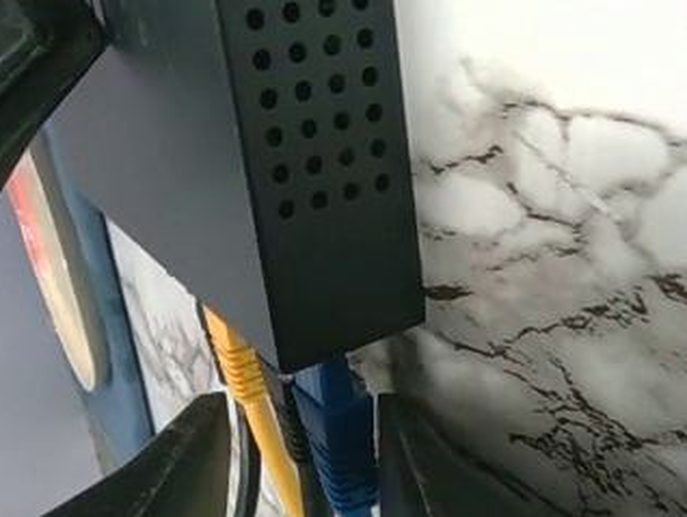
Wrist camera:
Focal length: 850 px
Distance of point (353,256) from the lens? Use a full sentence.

Point (353,256) lies at roughly 12.1cm from the camera.

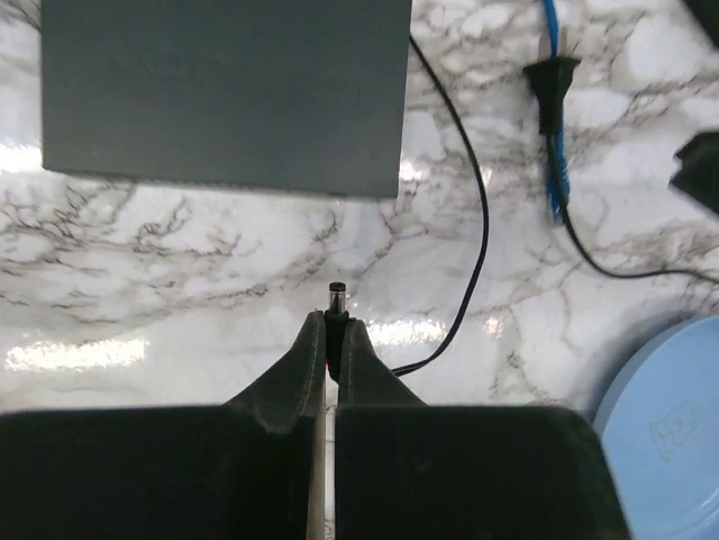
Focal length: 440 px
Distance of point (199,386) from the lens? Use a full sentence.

Point (199,386) lies at roughly 23.5cm from the camera.

